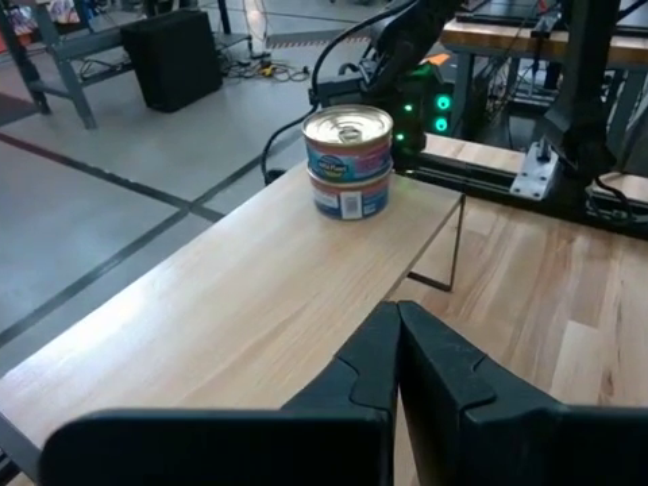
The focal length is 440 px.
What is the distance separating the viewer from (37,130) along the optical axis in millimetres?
3211

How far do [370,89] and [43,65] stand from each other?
12.768ft

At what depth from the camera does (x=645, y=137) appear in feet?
5.823

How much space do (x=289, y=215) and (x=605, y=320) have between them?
38.9 cm

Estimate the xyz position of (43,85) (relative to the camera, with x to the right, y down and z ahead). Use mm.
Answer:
(-1992, -1124, 3278)

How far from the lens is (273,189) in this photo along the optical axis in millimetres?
498

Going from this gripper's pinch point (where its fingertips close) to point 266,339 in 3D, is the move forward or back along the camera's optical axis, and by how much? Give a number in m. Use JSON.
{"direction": "forward", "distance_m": 0.221}

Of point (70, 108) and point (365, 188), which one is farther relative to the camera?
point (70, 108)

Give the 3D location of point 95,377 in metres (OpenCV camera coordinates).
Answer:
(-0.160, 0.095, 0.319)

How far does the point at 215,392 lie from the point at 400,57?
0.375 metres

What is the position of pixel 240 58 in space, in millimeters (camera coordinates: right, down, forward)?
(-745, -1674, 4044)

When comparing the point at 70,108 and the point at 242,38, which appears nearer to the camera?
the point at 70,108

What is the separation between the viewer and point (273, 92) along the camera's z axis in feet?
11.446

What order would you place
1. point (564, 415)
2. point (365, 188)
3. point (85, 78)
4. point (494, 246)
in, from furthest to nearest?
point (85, 78), point (494, 246), point (365, 188), point (564, 415)

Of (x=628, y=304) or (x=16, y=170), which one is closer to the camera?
(x=628, y=304)

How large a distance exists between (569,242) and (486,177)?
0.604ft

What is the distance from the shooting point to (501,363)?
0.461 m

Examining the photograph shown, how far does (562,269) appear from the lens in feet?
1.841

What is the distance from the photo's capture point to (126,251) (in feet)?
6.692

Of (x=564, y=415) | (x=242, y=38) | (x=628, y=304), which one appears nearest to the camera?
(x=564, y=415)

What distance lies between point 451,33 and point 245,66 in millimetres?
2712

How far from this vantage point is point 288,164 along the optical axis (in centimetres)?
257.8

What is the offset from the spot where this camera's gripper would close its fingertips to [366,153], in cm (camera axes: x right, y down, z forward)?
(1.8, -9.8, 27.1)

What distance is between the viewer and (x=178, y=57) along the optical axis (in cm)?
325.5

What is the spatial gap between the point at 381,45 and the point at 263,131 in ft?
8.453

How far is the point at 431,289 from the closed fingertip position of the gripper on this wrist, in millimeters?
467

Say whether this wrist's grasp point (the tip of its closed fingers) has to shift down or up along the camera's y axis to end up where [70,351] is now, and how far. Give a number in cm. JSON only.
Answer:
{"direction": "down", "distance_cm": 6.1}
